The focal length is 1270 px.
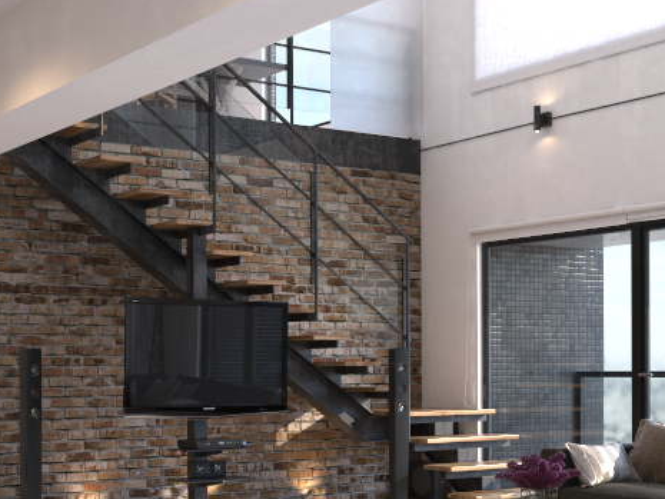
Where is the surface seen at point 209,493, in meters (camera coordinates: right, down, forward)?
(-0.91, 1.80, 9.23)

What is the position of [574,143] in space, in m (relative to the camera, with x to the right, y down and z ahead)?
(1.73, -0.75, 9.16)

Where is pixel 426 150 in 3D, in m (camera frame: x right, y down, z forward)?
(0.78, -0.80, 10.55)

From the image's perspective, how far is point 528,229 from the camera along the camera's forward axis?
9482 mm

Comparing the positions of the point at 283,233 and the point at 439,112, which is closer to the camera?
the point at 283,233

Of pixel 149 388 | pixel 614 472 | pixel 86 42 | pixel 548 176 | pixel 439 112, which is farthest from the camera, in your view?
pixel 439 112

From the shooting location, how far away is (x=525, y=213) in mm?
9529

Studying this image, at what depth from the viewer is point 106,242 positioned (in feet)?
29.3

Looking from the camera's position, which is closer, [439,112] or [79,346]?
[79,346]

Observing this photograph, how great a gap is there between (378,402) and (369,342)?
0.49 metres

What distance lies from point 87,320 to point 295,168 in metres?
1.79

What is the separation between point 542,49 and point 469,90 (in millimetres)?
843

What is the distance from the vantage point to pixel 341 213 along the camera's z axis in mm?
8918

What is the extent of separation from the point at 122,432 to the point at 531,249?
10.9 ft

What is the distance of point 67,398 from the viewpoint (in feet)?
28.5

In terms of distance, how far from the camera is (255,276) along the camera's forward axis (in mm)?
9605

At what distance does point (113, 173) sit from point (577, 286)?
3370 millimetres

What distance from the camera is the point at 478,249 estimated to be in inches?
392

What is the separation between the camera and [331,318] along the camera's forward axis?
32.7ft

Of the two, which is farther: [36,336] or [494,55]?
[494,55]

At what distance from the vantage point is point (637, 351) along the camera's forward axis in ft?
28.2

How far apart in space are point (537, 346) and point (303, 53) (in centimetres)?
294

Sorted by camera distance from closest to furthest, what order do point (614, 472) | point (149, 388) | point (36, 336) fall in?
point (614, 472) → point (149, 388) → point (36, 336)
